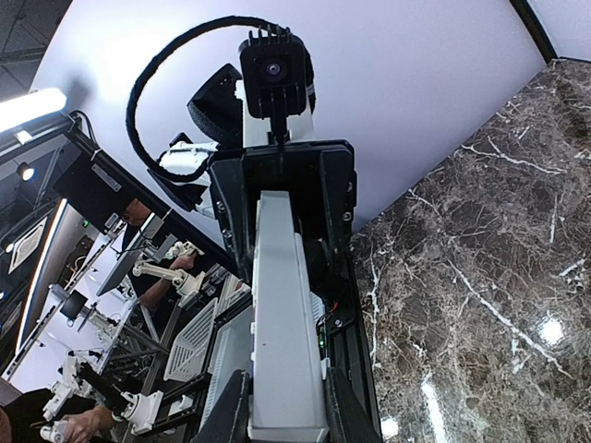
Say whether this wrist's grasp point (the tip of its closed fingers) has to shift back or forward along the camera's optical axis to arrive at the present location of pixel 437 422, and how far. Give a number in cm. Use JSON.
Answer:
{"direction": "back", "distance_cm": 3.5}

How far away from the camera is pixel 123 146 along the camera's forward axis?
0.713 metres

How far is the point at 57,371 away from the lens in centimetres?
232.8

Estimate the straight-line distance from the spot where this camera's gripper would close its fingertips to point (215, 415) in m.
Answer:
0.030

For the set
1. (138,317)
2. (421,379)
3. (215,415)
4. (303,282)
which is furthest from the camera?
(138,317)

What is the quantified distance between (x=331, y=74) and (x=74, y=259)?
215.41 inches

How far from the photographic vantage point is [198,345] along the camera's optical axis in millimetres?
1044

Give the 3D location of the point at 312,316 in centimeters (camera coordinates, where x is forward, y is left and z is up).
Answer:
(11.1, -0.9, -3.4)

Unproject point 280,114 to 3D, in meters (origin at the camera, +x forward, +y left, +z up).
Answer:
(0.188, 0.004, 0.066)

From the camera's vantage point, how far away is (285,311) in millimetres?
111

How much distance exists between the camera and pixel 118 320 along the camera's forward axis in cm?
314.2

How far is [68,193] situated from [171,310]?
3.117 metres

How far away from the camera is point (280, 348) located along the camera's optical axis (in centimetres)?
9.7

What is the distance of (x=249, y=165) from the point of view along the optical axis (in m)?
0.197

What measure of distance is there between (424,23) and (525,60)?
0.948 ft

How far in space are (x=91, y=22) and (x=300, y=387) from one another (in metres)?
0.839

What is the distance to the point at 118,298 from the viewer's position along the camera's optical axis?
3.404 meters

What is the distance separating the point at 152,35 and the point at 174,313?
351.0 cm

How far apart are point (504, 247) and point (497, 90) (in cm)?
43.8

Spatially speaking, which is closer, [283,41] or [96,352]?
[283,41]

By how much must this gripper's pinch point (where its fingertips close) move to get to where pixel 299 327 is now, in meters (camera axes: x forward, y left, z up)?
(0.011, -0.004, 0.016)

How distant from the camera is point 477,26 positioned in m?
0.535

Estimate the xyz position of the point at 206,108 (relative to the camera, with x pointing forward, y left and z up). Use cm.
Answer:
(25.5, 6.9, 9.8)

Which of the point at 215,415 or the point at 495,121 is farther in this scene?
the point at 495,121

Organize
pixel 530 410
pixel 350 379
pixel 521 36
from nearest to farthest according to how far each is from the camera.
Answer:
pixel 530 410 < pixel 350 379 < pixel 521 36

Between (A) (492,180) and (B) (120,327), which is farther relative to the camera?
(B) (120,327)

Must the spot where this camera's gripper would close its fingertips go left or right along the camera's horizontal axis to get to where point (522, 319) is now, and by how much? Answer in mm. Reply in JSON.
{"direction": "right", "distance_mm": 284}
